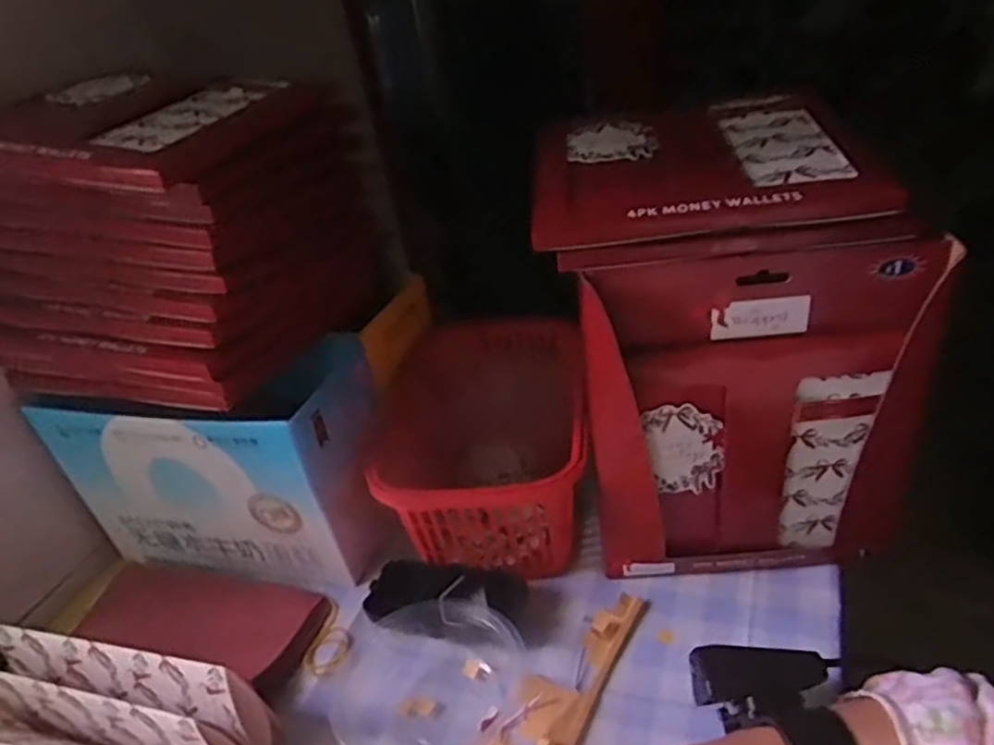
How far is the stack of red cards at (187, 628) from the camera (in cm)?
53.8
